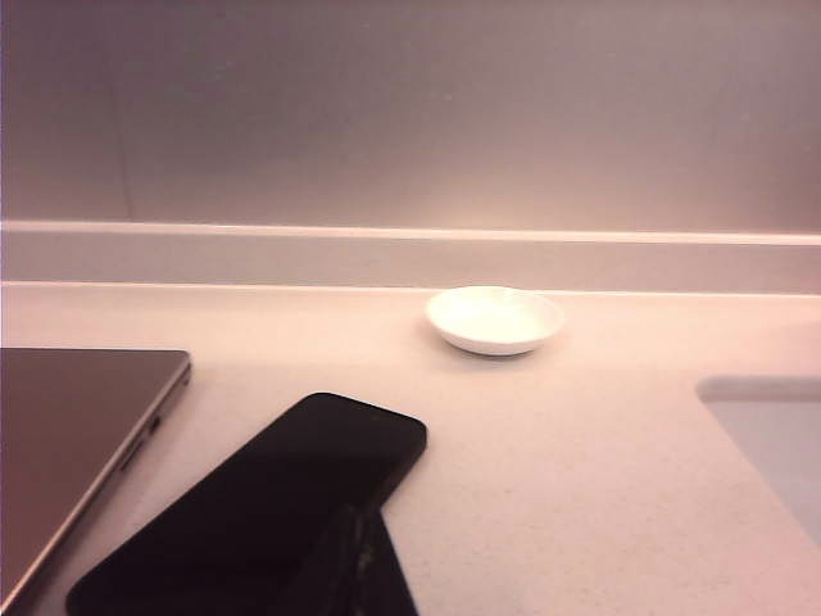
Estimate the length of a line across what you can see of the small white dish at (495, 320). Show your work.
Real size ≈ 10.2 cm
Edge pixels: (427, 321), (563, 321)
Size in the image = 563 - 427 = 136 px
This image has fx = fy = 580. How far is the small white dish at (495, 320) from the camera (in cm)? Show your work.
Depth = focal length × real size / size in the image = 580 × 10.2 / 136 = 43.5 cm
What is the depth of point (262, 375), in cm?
38.8
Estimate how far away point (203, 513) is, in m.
0.257
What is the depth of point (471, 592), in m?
0.236
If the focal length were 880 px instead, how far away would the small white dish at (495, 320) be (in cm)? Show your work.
Depth = focal length × real size / size in the image = 880 × 10.2 / 136 = 66.0 cm
